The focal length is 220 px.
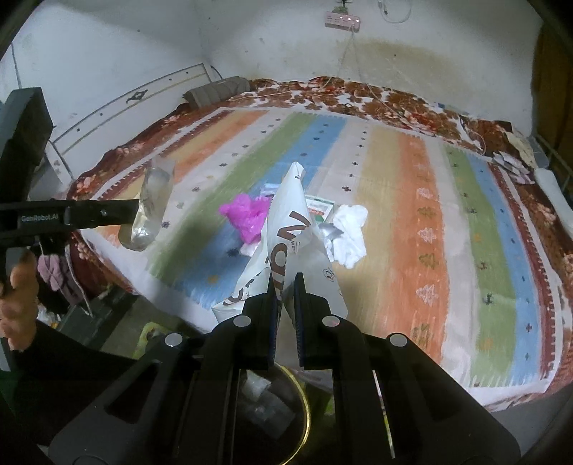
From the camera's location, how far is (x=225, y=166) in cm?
57.8

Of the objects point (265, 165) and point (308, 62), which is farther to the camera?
point (308, 62)

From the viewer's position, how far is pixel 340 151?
1.943ft

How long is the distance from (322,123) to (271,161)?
31.6cm

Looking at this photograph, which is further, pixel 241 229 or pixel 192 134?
pixel 192 134

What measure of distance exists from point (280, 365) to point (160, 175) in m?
0.296

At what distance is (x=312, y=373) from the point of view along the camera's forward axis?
0.261 meters

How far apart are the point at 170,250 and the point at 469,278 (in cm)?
57.2

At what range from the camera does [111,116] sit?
758 mm

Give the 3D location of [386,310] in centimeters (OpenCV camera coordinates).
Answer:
(14.8, 12.3, 27.9)

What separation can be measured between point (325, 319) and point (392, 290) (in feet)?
0.905

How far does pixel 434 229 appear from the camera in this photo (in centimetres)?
38.0

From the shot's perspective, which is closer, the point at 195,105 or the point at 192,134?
the point at 192,134

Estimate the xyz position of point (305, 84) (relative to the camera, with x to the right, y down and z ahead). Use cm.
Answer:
(12.0, -80.6, 105.9)

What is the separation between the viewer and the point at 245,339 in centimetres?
7.1

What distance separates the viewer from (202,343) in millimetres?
70

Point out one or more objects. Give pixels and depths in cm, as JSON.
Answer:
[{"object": "green-and-white packet", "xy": [319, 207], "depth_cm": 40.2}, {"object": "wrapper", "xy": [150, 207], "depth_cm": 13.9}]

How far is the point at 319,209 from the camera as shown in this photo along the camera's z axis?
15.68 inches
